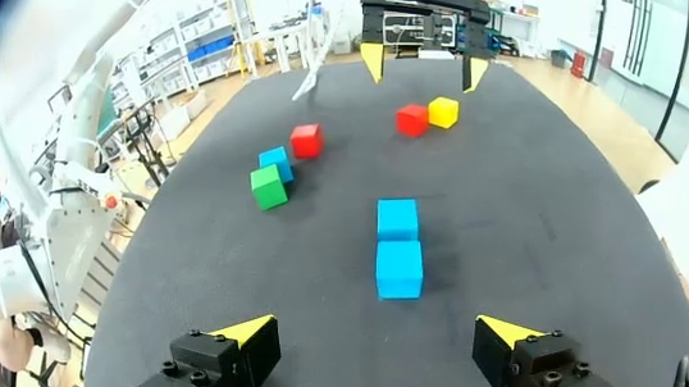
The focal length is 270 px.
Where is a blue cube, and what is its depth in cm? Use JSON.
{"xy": [398, 263], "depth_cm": 17.5}
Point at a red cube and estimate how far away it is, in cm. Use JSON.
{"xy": [308, 137], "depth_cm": 29.1}
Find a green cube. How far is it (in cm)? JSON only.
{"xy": [265, 182], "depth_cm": 24.0}
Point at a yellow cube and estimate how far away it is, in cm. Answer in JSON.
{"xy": [445, 109], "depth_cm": 32.5}
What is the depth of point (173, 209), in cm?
26.8
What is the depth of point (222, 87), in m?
2.974
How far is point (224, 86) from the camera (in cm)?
299.4
